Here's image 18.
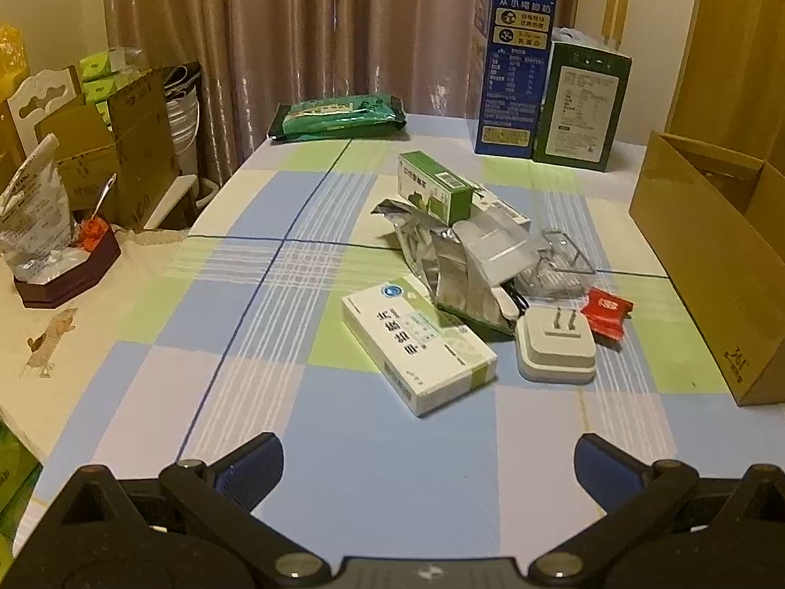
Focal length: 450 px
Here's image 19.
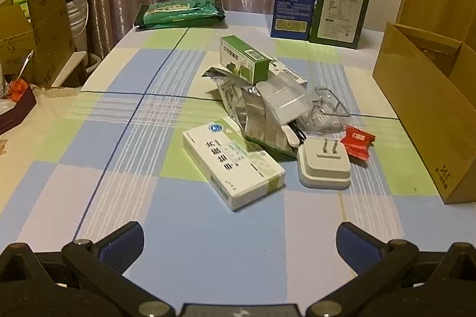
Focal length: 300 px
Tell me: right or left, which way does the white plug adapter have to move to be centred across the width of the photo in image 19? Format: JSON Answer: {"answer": "left"}
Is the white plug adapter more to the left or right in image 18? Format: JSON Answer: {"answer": "right"}
